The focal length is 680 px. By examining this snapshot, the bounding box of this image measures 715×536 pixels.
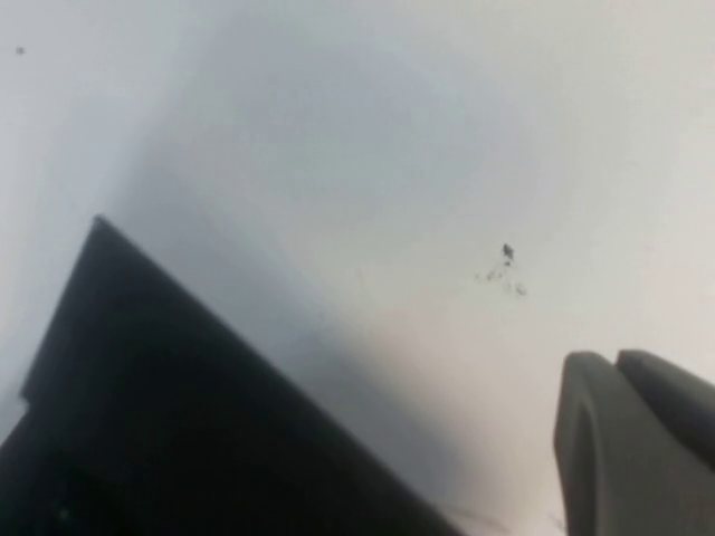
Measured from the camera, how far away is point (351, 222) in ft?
0.735

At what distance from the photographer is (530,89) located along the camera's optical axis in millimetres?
215

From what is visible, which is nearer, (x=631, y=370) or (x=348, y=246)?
(x=631, y=370)

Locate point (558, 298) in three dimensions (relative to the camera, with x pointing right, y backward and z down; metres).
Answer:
(0.062, -0.209, 0.005)

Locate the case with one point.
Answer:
[169, 403]

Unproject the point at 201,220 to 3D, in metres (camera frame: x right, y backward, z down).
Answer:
(-0.053, -0.235, -0.022)

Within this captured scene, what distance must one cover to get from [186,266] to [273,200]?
38mm

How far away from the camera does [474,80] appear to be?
21.9cm

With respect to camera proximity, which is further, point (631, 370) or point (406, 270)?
point (406, 270)

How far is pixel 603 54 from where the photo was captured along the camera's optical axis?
0.692 feet

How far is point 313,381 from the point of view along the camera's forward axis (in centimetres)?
22.5

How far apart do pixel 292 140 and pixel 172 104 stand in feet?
0.153

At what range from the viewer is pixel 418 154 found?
0.725ft

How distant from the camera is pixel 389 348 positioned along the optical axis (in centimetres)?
21.9

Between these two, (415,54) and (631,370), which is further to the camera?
(415,54)

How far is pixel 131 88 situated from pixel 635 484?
0.729ft

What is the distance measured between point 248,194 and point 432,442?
103 mm

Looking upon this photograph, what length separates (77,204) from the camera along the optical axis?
0.811 ft
